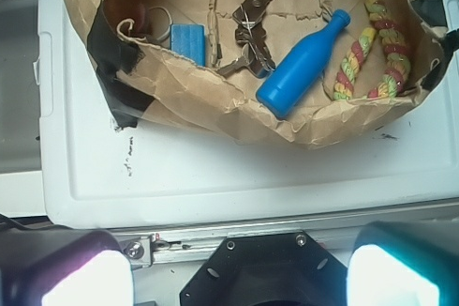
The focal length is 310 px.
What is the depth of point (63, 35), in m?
0.294
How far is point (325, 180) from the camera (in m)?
0.279
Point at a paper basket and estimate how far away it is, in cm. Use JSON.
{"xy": [225, 104], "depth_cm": 16.2}
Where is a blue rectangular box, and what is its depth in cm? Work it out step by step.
Pixel: (188, 39)
Endpoints: (170, 45), (204, 45)
Span in pixels = 204 - 170 = 34 px
Actual span ≈ 2.9 cm
Depth = focal length * actual span / span in pixels = 310 * 2.9 / 34 = 26.4 cm
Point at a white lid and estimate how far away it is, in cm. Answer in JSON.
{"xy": [252, 170], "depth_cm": 28.1}
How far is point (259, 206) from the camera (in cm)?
27.9
